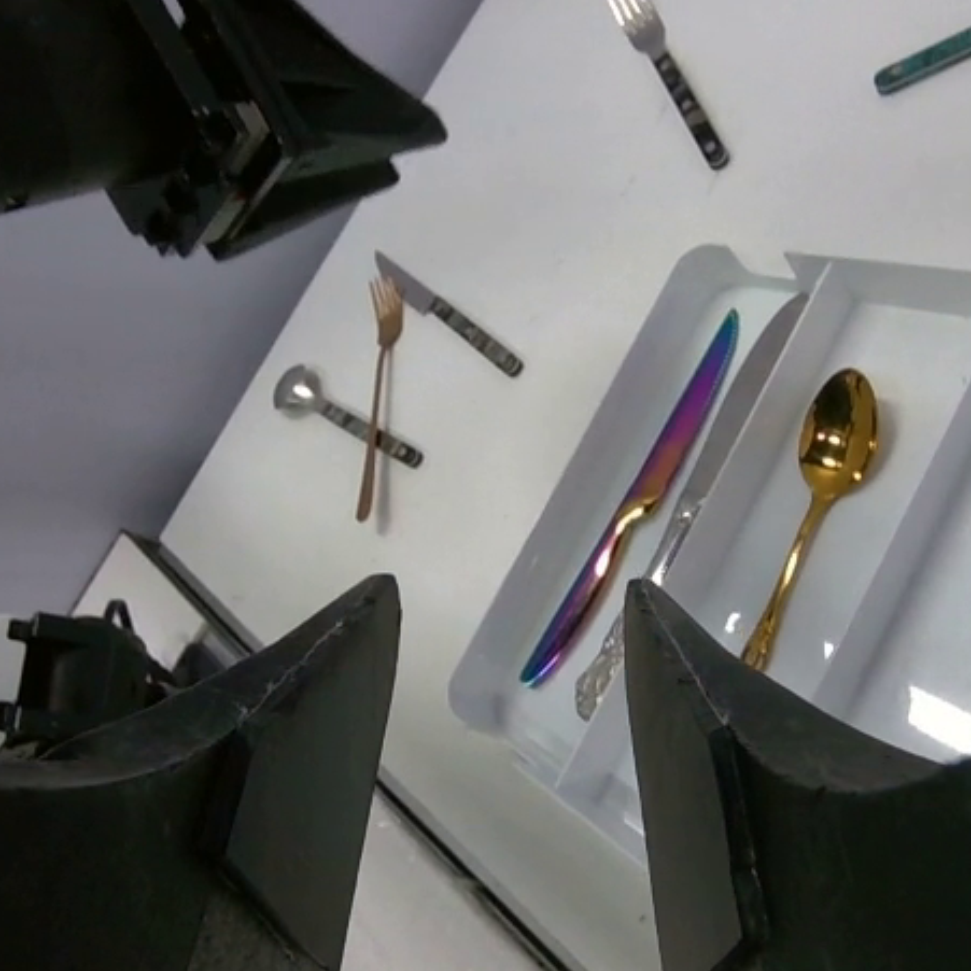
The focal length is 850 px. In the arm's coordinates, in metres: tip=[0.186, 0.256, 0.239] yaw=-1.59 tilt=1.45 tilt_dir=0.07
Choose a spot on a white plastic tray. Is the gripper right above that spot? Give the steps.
White plastic tray: pixel (931, 567)
Where the gripper would land: (905, 805)
Offset right in the image ≈ 0.028 m
Offset up in the image ≈ 0.085 m
Image right, in the arm's axes = (cos(yaw), sin(yaw)) = (cos(-1.59), sin(-1.59)) = (-0.019, -1.000)
Image up, in the arm's axes = (-sin(yaw), cos(yaw)) = (1.000, -0.019)
Move = offset right × image right + offset up × image up = 0.028 × (-0.019, -1.000) + 0.085 × (1.000, -0.019) = (0.084, -0.030) m
Goal = tip + move = (0.186, 0.256) + (0.084, -0.030) = (0.270, 0.226) m
Length of the move = √(0.084² + (-0.030)²) = 0.089 m
Lined up (within 0.02 m)? 0.089 ≥ 0.02, so no
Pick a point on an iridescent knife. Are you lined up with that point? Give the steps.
Iridescent knife: pixel (657, 474)
Where the gripper would land: (905, 805)
Offset right in the image ≈ -0.083 m
Offset up in the image ≈ 0.165 m
Image right, in the arm's axes = (cos(yaw), sin(yaw)) = (cos(-1.59), sin(-1.59)) = (-0.019, -1.000)
Image up, in the arm's axes = (-sin(yaw), cos(yaw)) = (1.000, -0.019)
Move = offset right × image right + offset up × image up = -0.083 × (-0.019, -1.000) + 0.165 × (1.000, -0.019) = (0.167, 0.080) m
Goal = tip + move = (0.186, 0.256) + (0.167, 0.080) = (0.353, 0.336) m
Length of the move = √(0.167² + 0.080²) = 0.185 m
Lined up (within 0.02 m)? 0.185 ≥ 0.02, so no
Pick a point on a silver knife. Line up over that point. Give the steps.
Silver knife: pixel (752, 373)
Where the gripper would land: (905, 805)
Offset right in the image ≈ -0.028 m
Offset up in the image ≈ 0.204 m
Image right, in the arm's axes = (cos(yaw), sin(yaw)) = (cos(-1.59), sin(-1.59)) = (-0.019, -1.000)
Image up, in the arm's axes = (-sin(yaw), cos(yaw)) = (1.000, -0.019)
Move = offset right × image right + offset up × image up = -0.028 × (-0.019, -1.000) + 0.204 × (1.000, -0.019) = (0.205, 0.024) m
Goal = tip + move = (0.186, 0.256) + (0.205, 0.024) = (0.391, 0.280) m
Length of the move = √(0.205² + 0.024²) = 0.206 m
Lined up already (within 0.02 m)? 0.206 ≥ 0.02, so no
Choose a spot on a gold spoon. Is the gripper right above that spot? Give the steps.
Gold spoon: pixel (838, 438)
Where the gripper would land: (905, 805)
Offset right in the image ≈ 0.009 m (as if seen from straight overhead; perspective puts the point's pixel left of the landing spot)
Offset up in the image ≈ 0.143 m
Image right, in the arm's axes = (cos(yaw), sin(yaw)) = (cos(-1.59), sin(-1.59)) = (-0.019, -1.000)
Image up, in the arm's axes = (-sin(yaw), cos(yaw)) = (1.000, -0.019)
Move = offset right × image right + offset up × image up = 0.009 × (-0.019, -1.000) + 0.143 × (1.000, -0.019) = (0.143, -0.012) m
Goal = tip + move = (0.186, 0.256) + (0.143, -0.012) = (0.329, 0.244) m
Length of the move = √(0.143² + (-0.012)²) = 0.144 m
Lined up (within 0.02 m)? 0.144 ≥ 0.02, so no
